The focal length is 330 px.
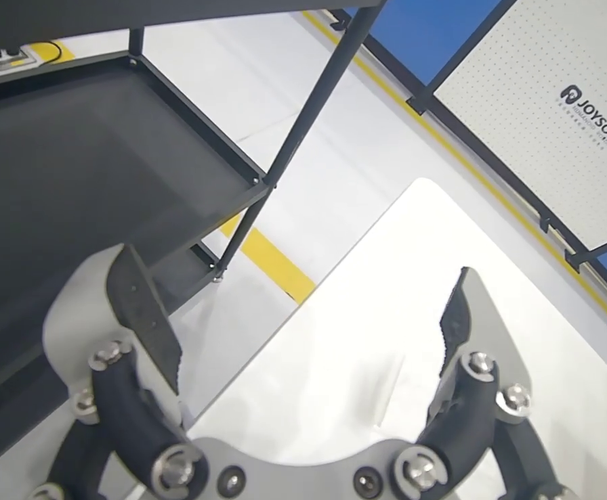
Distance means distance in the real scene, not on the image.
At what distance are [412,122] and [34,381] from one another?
212.3cm

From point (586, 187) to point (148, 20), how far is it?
2.554 meters

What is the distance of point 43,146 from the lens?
17.77 inches

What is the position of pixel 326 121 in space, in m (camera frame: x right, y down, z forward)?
(0.114, -0.625, 1.575)

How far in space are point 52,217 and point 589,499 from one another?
0.665 m

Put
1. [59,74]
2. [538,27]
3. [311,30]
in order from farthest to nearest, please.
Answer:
[311,30] → [538,27] → [59,74]

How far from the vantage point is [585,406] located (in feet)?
1.047

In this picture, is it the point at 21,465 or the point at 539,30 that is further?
the point at 539,30

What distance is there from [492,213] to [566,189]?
0.559 m

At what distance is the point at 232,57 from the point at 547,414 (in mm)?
1643

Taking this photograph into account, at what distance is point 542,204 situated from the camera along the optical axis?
6.949ft

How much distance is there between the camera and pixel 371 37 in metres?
2.037

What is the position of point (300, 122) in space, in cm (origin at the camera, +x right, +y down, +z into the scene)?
(-0.4, -18.9, 48.0)

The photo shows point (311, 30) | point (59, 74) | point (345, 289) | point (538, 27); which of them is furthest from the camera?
point (311, 30)

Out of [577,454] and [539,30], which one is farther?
[539,30]

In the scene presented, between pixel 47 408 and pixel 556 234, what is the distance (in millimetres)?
2840

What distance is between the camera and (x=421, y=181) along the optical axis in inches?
14.87

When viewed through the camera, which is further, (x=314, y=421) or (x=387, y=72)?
(x=387, y=72)

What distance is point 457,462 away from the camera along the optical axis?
2.37 inches

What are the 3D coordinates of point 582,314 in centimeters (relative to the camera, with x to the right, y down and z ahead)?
(167.3, 39.1, 187.5)

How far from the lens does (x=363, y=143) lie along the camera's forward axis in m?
1.632

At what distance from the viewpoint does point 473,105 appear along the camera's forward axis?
1976 mm

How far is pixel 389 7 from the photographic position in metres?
1.890
